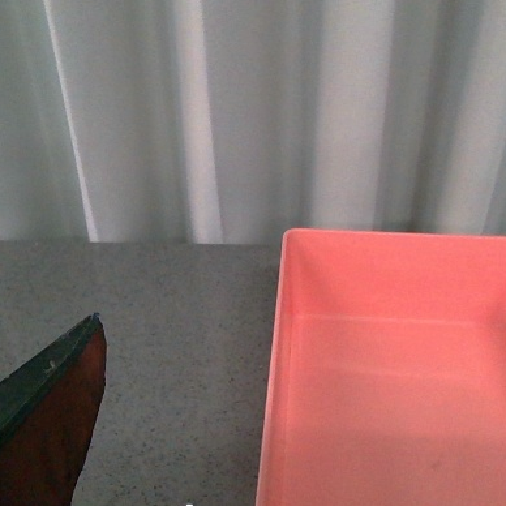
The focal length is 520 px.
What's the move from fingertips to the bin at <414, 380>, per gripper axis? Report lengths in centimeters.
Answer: 12.2 cm right; 29.7 cm down; 25.8 cm forward
